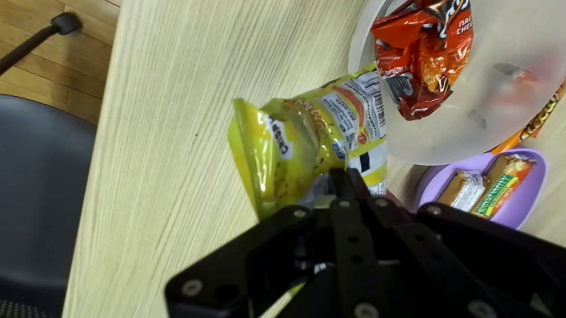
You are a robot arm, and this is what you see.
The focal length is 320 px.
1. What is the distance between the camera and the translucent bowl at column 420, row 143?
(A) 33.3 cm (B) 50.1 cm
A
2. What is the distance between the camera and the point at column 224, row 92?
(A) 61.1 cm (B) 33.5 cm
B
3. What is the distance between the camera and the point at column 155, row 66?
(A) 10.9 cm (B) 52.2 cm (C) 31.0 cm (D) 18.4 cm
C
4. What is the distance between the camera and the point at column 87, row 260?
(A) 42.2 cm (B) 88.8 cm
A
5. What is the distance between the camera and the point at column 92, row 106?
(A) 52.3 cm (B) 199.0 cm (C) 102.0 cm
C
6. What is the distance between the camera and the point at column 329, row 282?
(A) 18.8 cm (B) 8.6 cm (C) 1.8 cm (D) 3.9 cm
B
